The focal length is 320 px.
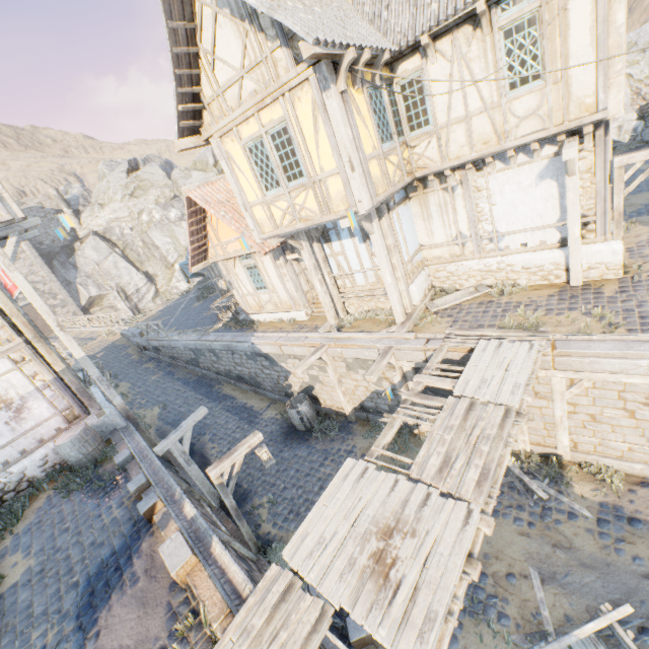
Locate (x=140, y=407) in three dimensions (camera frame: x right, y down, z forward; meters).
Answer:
(-9.54, 4.29, 16.83)

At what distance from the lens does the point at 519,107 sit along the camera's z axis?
24.8 feet

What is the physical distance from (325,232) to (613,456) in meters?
9.91

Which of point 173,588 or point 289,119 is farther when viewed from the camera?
point 289,119

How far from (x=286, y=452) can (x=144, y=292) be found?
37573mm

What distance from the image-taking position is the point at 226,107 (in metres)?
8.07

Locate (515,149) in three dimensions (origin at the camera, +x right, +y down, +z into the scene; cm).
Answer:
(500, -457, 848)

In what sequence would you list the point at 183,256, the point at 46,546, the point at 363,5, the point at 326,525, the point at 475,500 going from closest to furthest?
1. the point at 475,500
2. the point at 326,525
3. the point at 46,546
4. the point at 363,5
5. the point at 183,256

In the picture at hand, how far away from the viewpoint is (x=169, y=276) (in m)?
41.4

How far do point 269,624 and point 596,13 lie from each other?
11.8m

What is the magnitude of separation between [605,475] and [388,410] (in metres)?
5.68

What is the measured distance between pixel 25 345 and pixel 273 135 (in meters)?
9.34

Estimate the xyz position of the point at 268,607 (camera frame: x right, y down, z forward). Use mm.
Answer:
(-785, 3951, 4523)

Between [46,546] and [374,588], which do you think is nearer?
[374,588]

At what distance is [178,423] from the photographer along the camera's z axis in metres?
15.2

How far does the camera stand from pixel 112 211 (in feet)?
136

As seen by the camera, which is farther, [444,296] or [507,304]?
[444,296]

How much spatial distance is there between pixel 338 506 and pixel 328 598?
1.29m

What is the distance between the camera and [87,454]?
31.8ft

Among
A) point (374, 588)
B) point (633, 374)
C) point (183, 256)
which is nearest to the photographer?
point (374, 588)

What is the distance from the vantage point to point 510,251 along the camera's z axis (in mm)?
9820

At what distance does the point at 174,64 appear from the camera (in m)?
7.38

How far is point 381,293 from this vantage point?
1130 centimetres
